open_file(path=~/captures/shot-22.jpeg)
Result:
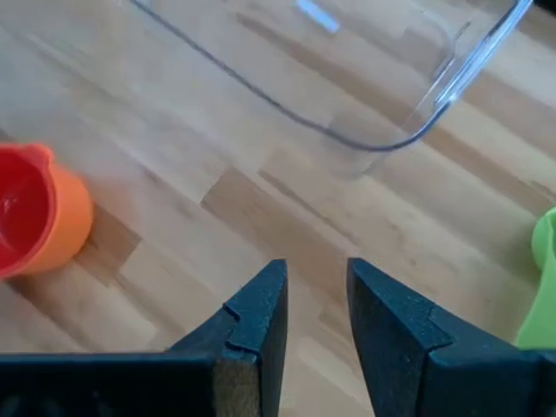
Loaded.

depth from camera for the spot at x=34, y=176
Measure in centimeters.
26.8
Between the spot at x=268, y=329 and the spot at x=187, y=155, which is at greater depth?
spot at x=187, y=155
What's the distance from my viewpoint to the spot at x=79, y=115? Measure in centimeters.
29.9
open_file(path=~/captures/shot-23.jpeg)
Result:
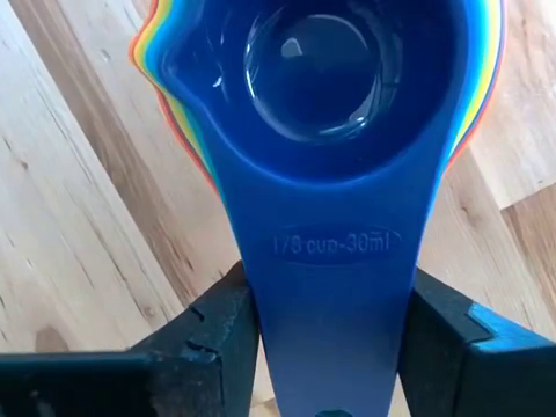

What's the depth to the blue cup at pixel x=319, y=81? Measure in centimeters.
8.1
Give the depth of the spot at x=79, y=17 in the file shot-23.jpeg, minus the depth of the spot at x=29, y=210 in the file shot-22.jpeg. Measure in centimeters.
-12.7
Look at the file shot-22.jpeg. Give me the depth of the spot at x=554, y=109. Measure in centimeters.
27.3
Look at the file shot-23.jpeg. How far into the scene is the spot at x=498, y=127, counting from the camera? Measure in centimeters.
14.0
